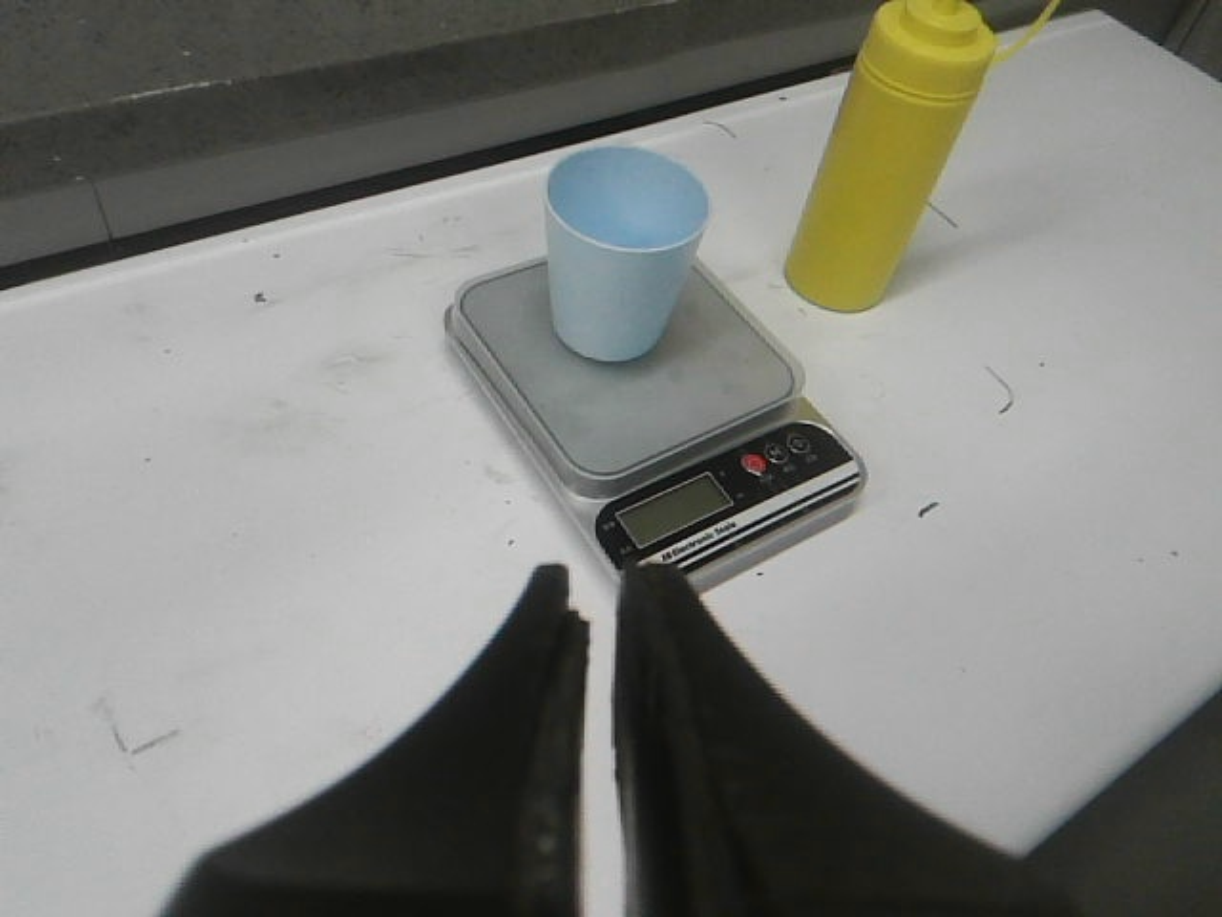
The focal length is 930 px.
(1) distance from the scale at (690, 457) to the cup at (625, 209) in mm? Roughly is fine.
Solution: 124 millimetres
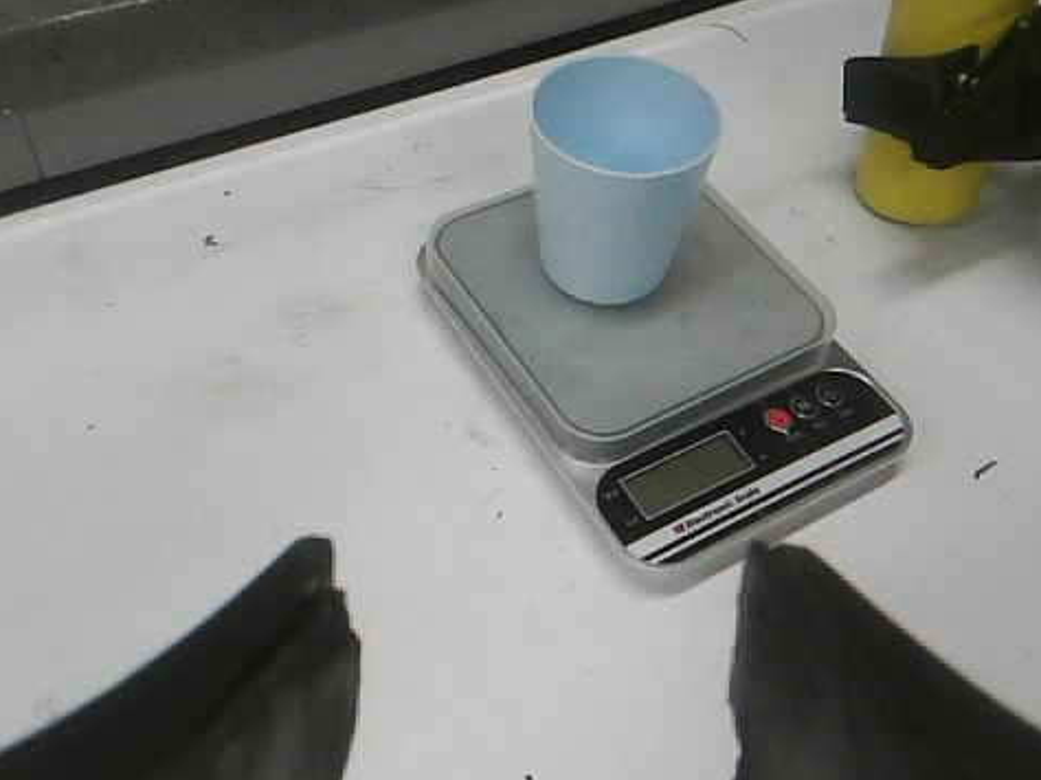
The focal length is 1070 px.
(2) distance from the cup at (624, 126) to the scale at (701, 411) in mm? Roughly is fine.
Solution: 124 millimetres
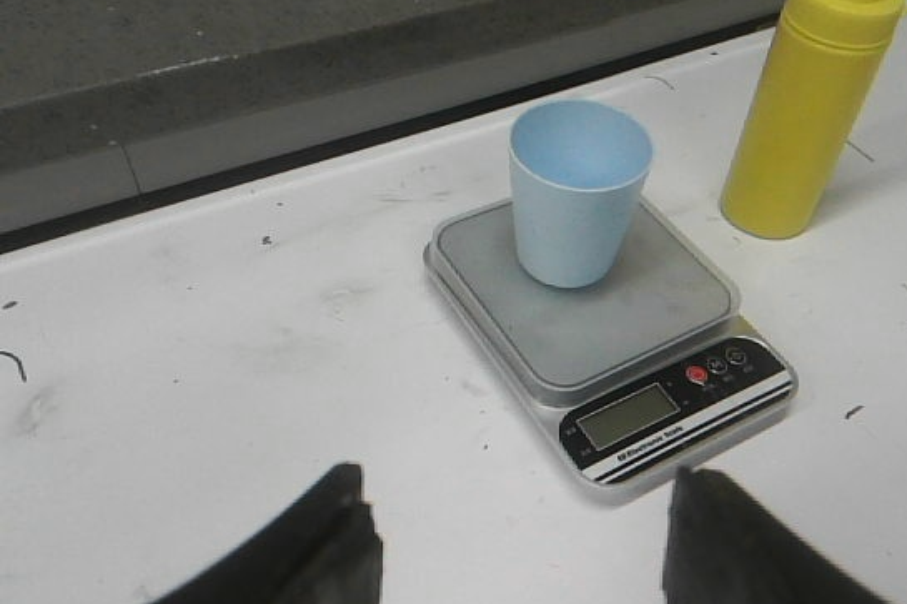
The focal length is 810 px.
(3) distance from the cup at (583, 155) to the bottle at (841, 15) in mm? Roughly is fine.
Solution: 155 millimetres
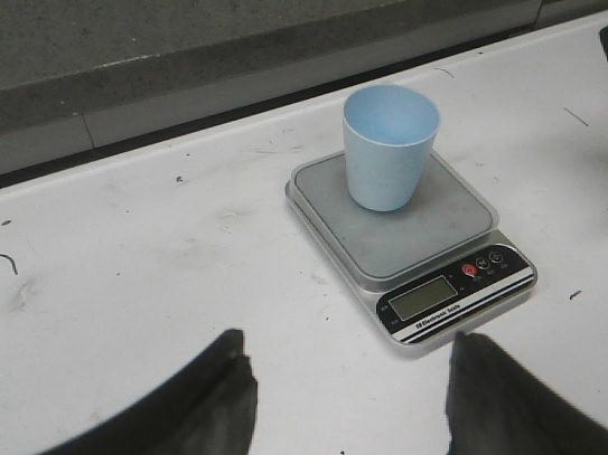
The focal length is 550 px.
(4) distance from the cup at (392, 122) to the scale at (429, 265) in mm? Roughly is fine.
Solution: 121 millimetres
